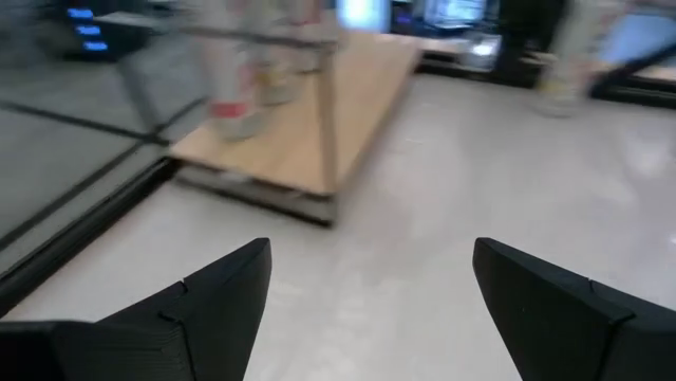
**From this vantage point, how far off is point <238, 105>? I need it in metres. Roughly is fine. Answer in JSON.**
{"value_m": 0.35}

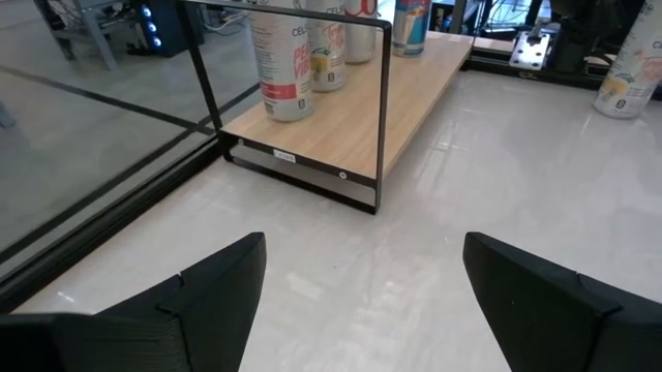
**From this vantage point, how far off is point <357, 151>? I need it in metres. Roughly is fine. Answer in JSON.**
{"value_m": 0.35}

